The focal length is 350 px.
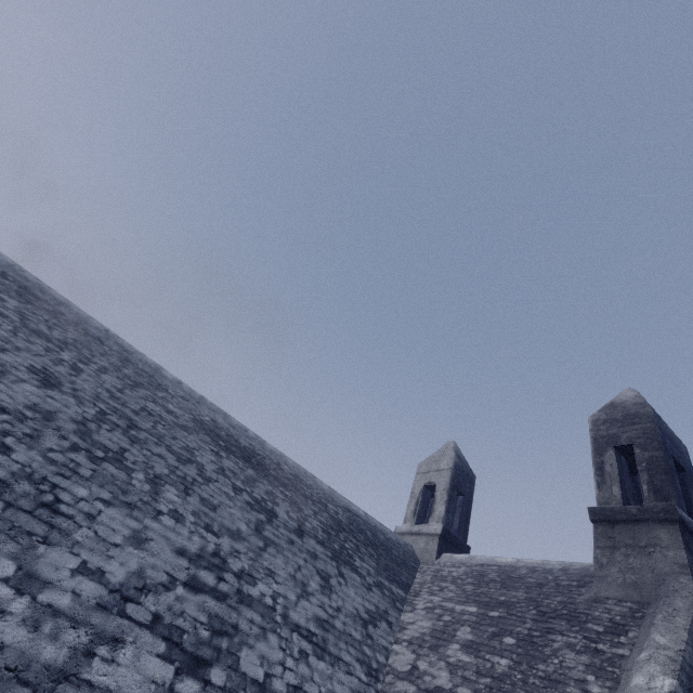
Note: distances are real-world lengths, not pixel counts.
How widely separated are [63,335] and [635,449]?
1140 centimetres

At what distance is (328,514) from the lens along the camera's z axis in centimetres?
810

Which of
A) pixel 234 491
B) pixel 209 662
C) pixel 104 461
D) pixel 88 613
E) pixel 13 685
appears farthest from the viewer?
pixel 234 491

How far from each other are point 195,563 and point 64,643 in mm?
1592

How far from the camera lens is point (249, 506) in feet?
20.1

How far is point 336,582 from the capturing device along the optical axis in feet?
20.1

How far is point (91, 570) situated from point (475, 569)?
25.9 ft

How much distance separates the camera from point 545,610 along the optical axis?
5.71 meters

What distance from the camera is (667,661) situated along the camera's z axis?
12.7ft

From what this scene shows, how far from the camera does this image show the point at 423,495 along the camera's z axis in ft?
38.2

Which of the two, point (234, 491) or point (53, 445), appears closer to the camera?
point (53, 445)

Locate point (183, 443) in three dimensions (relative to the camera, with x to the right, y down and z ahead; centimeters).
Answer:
(-299, 178, 635)

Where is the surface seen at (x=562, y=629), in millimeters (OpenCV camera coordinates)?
(3188, 4179, 5113)

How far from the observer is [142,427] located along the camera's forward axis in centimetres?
588

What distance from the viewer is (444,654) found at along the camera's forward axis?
17.2ft

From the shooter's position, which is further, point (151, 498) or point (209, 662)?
point (151, 498)

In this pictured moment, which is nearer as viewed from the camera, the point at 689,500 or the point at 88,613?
the point at 88,613

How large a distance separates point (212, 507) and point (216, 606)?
5.09 feet

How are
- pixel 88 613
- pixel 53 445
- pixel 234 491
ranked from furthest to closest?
1. pixel 234 491
2. pixel 53 445
3. pixel 88 613

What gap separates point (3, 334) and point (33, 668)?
4849mm

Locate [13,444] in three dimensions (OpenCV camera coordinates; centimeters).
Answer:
(-376, 111, 391)

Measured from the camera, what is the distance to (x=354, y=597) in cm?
615

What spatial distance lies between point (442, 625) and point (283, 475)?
165 inches
